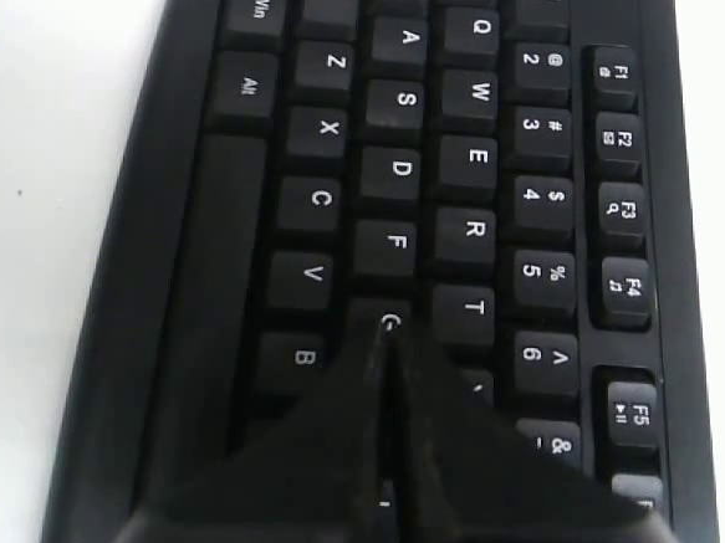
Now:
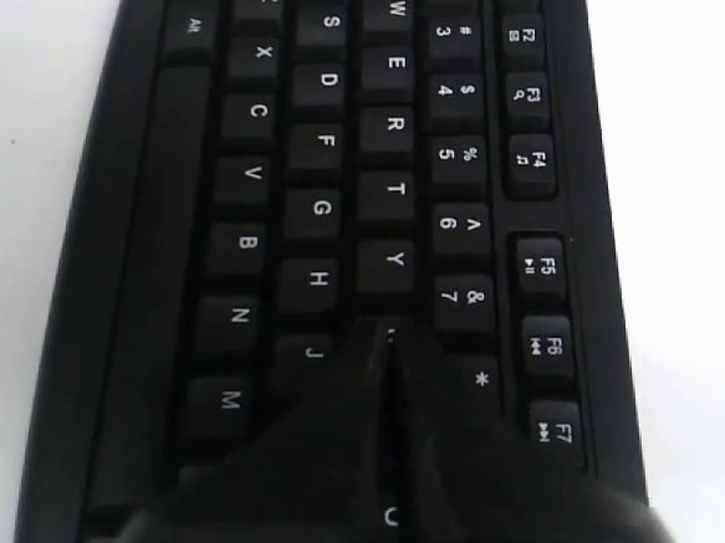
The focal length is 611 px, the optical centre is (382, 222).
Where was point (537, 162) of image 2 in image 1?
[631, 290]
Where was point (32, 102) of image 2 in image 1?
[44, 148]
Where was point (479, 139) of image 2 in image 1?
[567, 256]
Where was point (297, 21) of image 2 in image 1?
[368, 95]
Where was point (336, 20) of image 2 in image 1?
[411, 98]
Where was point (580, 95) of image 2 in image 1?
[674, 212]
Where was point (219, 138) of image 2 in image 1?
[275, 227]
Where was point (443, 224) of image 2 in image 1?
[527, 354]
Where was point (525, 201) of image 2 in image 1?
[614, 332]
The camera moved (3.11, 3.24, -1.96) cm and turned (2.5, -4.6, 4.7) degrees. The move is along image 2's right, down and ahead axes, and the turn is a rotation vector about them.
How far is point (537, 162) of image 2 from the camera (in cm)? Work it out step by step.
Match in image 1: (631, 290)
Lens distortion: small
With the camera's turn undone = (631, 290) rotated by (-2.5, 4.6, -4.7) degrees = (698, 297)
Disparity in x = 698 - 537 = 161 px
Pixels from centre = 698 - 382 = 316 px
Depth = (focal length × move right - pixels from centre × move ahead) / disparity = (611 × 3.11 - 316 × (-1.96)) / 161 = (1900.21 - (-619.36)) / 161 = 2519.57 / 161 = 15.6 cm
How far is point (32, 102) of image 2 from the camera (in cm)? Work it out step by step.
Match in image 1: (44, 148)
Lens distortion: small
With the camera's turn undone = (44, 148) rotated by (-2.5, 4.6, -4.7) degrees = (103, 202)
Disparity in y = 202 - 102 = 100 px
Pixels from centre = 202 - 222 = -20 px
Depth = (focal length × move down - pixels from centre × move ahead) / disparity = (611 × 3.24 - (-20) × (-1.96)) / 100 = (1979.64 - 39.2) / 100 = 1940.44 / 100 = 19.4 cm
